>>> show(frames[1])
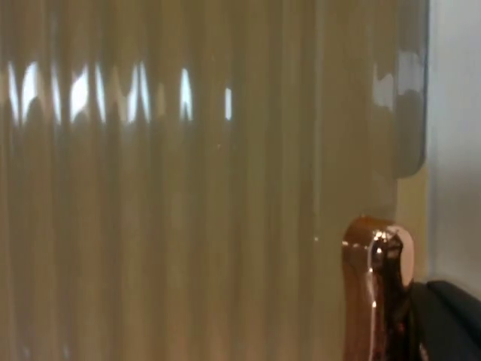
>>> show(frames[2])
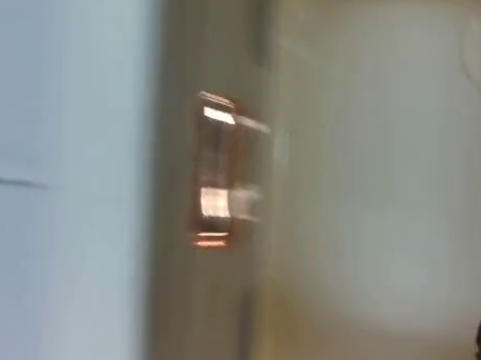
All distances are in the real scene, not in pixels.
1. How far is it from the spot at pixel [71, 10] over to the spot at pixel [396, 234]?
around 29.1 cm
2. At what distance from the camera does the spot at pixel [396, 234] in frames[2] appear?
around 41.2 cm
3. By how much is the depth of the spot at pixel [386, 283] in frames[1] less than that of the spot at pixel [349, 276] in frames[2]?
31.7 cm
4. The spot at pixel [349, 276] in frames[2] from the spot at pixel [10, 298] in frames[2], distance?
around 25.8 cm
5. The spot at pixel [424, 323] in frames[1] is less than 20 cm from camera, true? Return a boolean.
true
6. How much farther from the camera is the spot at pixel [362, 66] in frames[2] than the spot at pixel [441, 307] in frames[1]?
33.1 cm
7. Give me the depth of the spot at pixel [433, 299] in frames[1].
around 10.6 cm
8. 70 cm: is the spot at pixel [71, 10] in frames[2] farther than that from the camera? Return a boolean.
false
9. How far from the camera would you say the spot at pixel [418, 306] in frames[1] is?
around 10.2 cm
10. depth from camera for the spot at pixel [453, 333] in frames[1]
around 9.3 cm
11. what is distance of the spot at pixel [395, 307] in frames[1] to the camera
around 10.7 cm
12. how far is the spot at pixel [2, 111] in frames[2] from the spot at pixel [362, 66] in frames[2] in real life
around 25.6 cm
